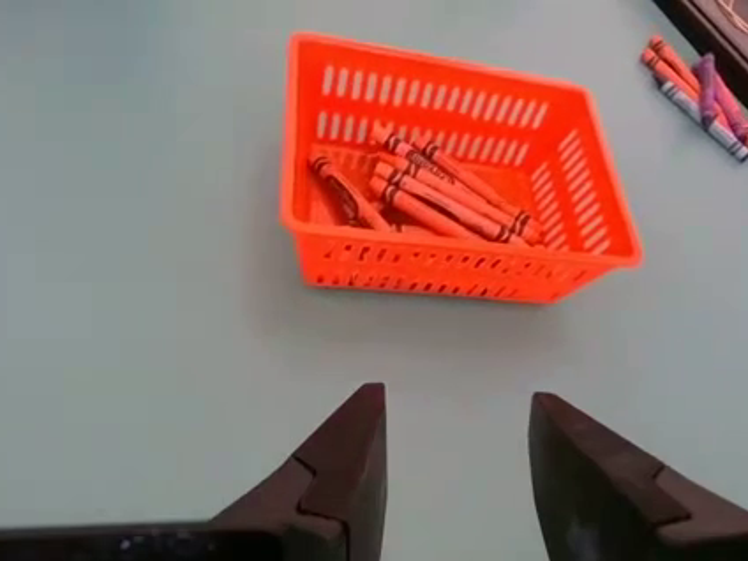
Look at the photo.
To drag a cursor across this photo from the orange-red crayon at column 360, row 212 to the teal-tipped crayon at column 717, row 131, which way would you move the mouse, left or right? right
If the orange-red crayon at column 360, row 212 and the teal-tipped crayon at column 717, row 131 traded places in a tray, with the teal-tipped crayon at column 717, row 131 moving to where the orange-red crayon at column 360, row 212 is, which way in the image would the teal-tipped crayon at column 717, row 131 move, right or left? left
In a depth map from this camera where larger values mean farther, would the teal-tipped crayon at column 717, row 131 have a larger value than the orange-red crayon at column 360, row 212? yes
